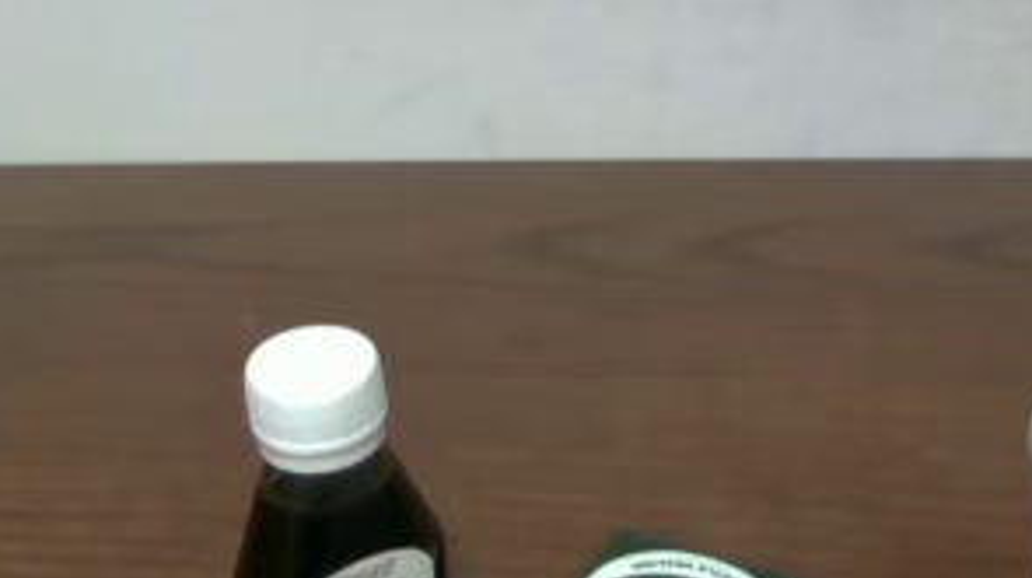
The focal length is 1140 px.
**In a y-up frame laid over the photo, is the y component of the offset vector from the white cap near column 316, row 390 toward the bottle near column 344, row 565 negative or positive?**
negative

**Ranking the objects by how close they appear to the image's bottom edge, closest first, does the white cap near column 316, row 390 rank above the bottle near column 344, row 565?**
no

